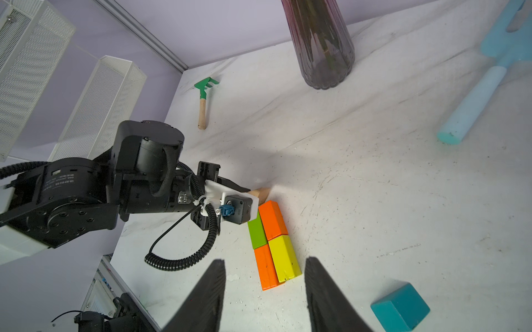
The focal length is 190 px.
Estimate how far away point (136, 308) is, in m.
0.47
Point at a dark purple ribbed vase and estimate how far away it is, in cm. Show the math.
Position in the image: (322, 43)
Opposite edges: (294, 47), (348, 32)
Size in the image = √((348 - 294)² + (47 - 32)²) = 56 px
Actual size ≈ 9.1 cm
Depth = focal length · actual size / size in the image = 190 · 9.1 / 56 = 30.9 cm
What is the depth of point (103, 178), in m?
0.23
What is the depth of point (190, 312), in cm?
6.2
